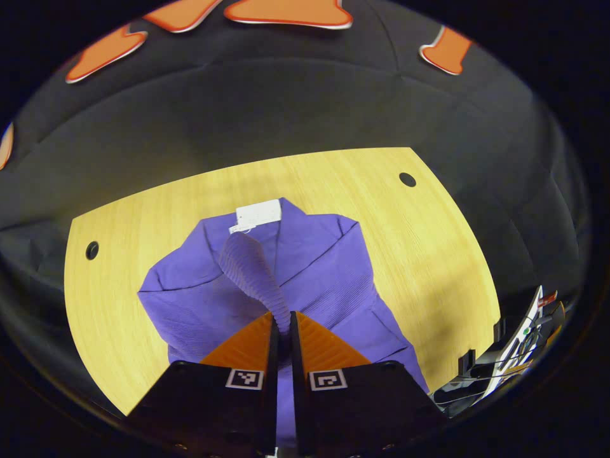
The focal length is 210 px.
Prompt: Tell me how far it is between the pale wooden desk @ (436, 254) and the surface at (329, 286). In inches, please. Return JSON.
Response: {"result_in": 11.4}

Prompt: Which is at a greater distance from the camera, the pale wooden desk @ (436, 254) or the surface at (378, 294)? Return JSON.
Response: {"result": "pale wooden desk @ (436, 254)"}

Prompt: I need the actual distance from the surface at (415, 228) to the surface at (275, 228), not the on-screen one. In inches, please. Return JSON.
Response: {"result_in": 13.2}

Prompt: Camera-to-surface at (415, 228) range in inches? Return JSON.
Response: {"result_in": 17.8}

Prompt: Estimate the camera's range to the surface at (142, 329). In inches, please. Return JSON.
Response: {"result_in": 10.3}

Prompt: How far does the camera sit from the surface at (329, 286) in inches? Return JSON.
Response: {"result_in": 14.1}

Prompt: For this image, is the camera closer to the surface at (368, 275) or not, when compared with the surface at (275, 228)? Return JSON.
Response: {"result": true}

